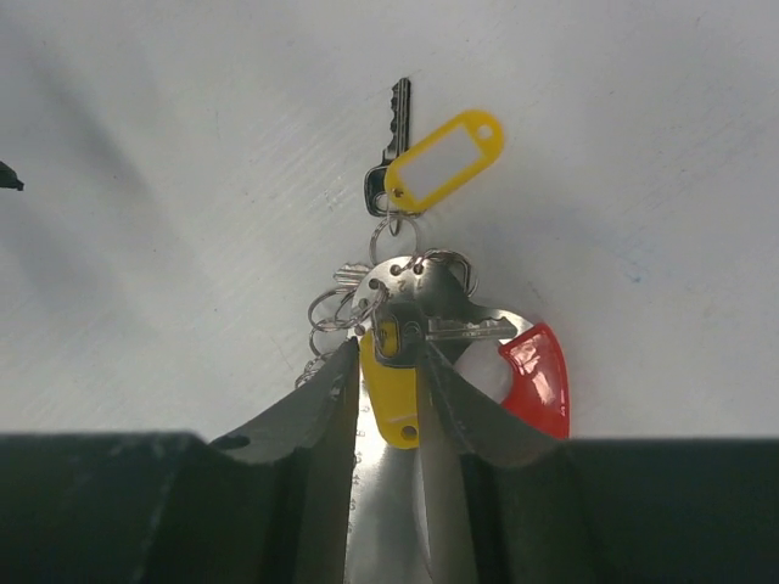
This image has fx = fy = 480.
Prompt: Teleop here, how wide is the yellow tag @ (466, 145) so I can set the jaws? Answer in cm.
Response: 2.2 centimeters

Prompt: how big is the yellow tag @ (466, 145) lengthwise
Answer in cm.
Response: 4.9 centimeters

